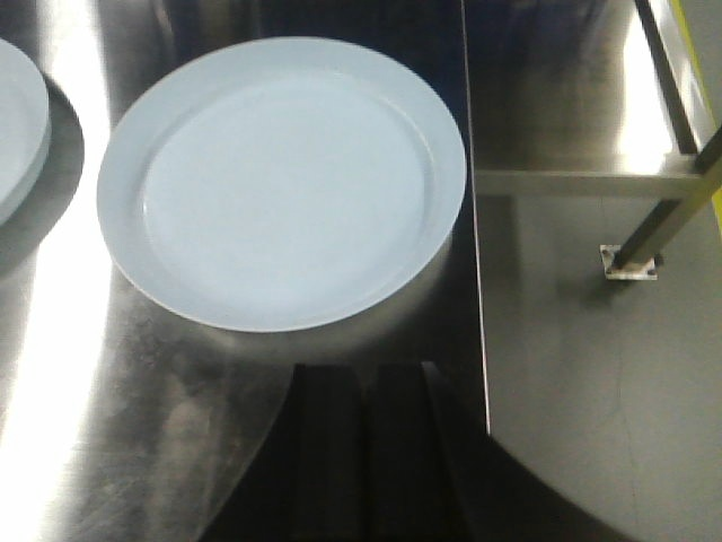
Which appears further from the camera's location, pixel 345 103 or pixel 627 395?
pixel 627 395

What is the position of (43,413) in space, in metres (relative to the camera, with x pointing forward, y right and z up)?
(0.246, -0.138, -0.071)

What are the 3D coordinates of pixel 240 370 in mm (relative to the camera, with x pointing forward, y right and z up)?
(253, -54, -54)

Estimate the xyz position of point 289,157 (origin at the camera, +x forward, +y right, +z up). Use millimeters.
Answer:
(308, -39, 52)

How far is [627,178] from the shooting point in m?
0.792

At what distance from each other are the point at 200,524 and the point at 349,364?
0.087m

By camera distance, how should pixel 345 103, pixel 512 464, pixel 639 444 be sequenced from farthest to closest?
pixel 639 444, pixel 345 103, pixel 512 464

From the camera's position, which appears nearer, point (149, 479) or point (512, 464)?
point (512, 464)

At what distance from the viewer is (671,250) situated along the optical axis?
1.153 metres

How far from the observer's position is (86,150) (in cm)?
31.8

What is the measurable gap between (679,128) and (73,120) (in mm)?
830

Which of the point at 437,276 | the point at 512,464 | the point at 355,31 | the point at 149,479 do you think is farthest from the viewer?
the point at 355,31

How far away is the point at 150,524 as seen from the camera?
0.223m

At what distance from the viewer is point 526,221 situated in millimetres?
1204

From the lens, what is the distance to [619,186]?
81.3 centimetres

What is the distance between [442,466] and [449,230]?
7.50 inches

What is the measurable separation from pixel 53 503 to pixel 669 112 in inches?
36.27

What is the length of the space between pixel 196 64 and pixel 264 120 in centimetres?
4.9

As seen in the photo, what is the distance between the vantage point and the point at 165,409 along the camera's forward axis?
0.801 ft

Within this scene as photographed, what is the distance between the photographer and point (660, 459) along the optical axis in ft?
3.190

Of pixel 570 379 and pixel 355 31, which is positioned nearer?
pixel 355 31

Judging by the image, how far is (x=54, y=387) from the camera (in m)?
0.252

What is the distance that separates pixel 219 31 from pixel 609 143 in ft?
2.156
